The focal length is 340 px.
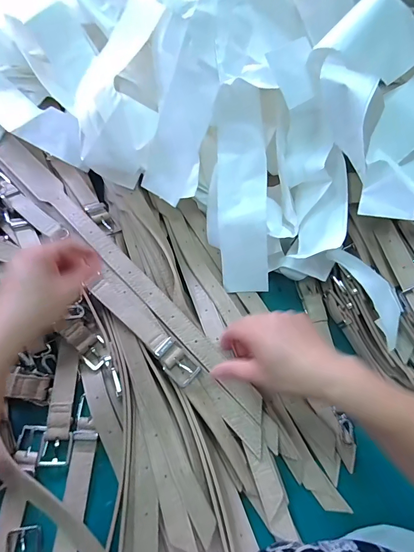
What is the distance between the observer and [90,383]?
39.6cm

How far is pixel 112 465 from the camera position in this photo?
0.367 metres

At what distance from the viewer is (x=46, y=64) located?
48.9 centimetres

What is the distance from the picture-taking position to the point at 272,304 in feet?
1.494

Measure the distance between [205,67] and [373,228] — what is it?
28.5 centimetres

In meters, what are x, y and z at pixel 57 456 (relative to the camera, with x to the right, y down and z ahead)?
(-0.167, 0.200, 0.376)

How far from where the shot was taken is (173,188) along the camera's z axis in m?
0.446

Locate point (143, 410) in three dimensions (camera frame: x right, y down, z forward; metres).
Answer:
(-0.069, 0.148, 0.371)

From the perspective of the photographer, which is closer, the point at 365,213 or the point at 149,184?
the point at 365,213

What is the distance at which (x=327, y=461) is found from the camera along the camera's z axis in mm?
384

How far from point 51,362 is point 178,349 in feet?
0.520

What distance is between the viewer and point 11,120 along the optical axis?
19.88 inches

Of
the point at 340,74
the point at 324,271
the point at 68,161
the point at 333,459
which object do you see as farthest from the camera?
the point at 68,161

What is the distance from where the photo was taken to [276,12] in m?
0.376

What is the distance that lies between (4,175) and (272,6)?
0.436 m

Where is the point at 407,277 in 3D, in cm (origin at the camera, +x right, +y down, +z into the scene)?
(23.6, 0.2, 39.7)

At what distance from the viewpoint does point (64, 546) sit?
13.26 inches

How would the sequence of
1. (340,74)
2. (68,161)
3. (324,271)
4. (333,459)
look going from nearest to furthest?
(340,74), (333,459), (324,271), (68,161)

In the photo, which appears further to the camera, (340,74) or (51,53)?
(51,53)

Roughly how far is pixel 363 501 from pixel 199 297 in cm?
29.6

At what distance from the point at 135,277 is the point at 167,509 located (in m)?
0.250

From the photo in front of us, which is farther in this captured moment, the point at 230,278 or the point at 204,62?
the point at 230,278

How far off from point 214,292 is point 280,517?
0.252 metres
